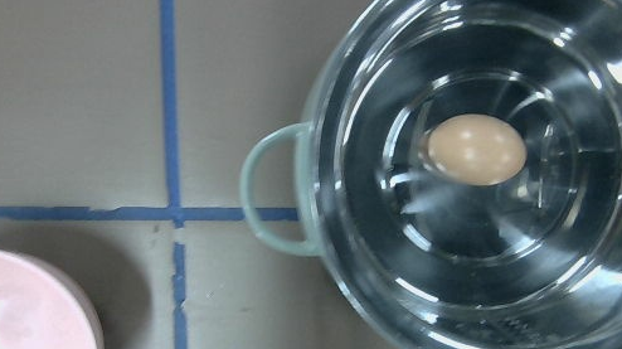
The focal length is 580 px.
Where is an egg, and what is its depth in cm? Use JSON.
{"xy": [477, 150], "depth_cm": 40.2}
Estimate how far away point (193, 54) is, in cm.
43.9
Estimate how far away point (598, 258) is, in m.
0.393
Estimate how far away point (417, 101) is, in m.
0.409
